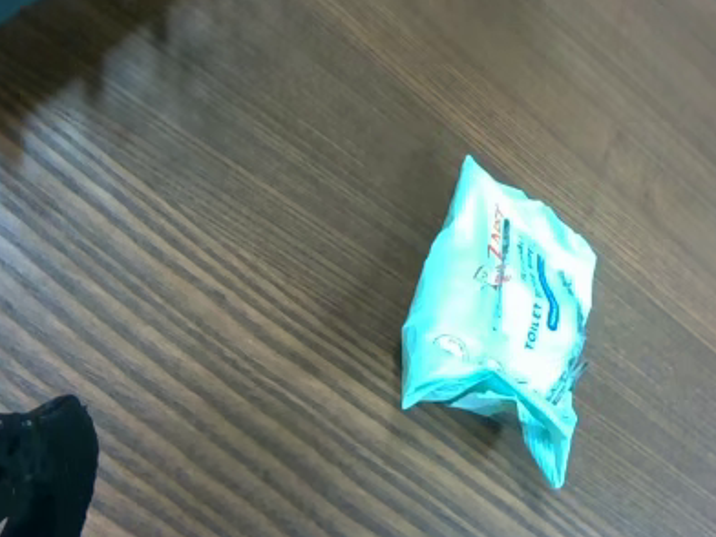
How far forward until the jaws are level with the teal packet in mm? 101
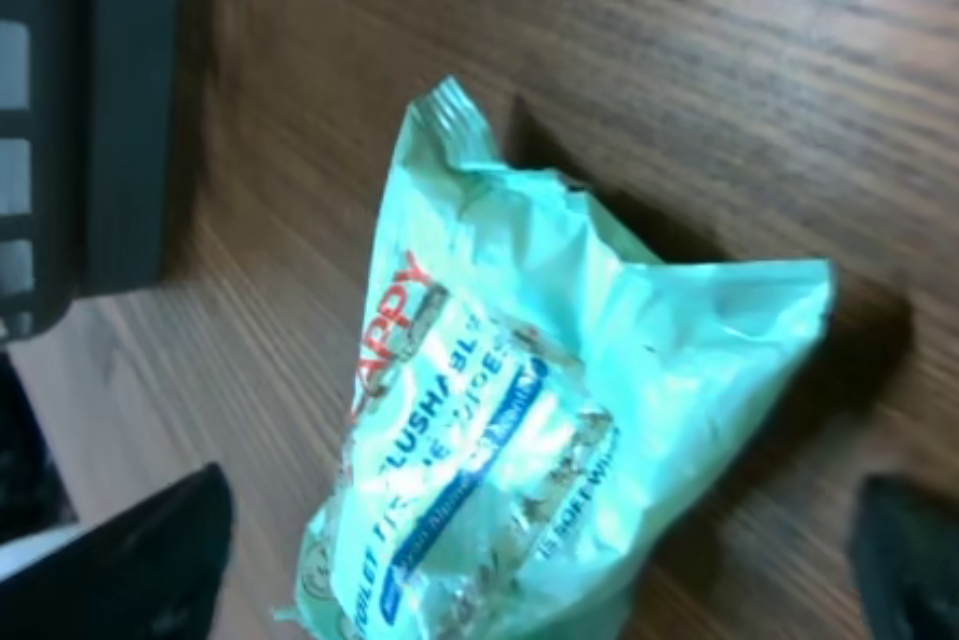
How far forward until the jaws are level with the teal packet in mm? 14
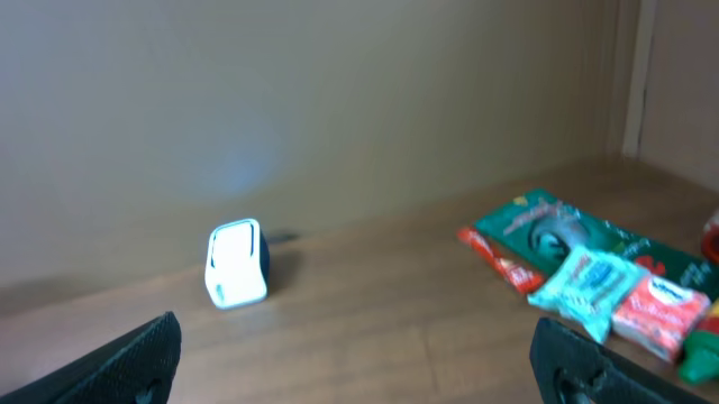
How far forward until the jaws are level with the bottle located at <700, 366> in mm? 157
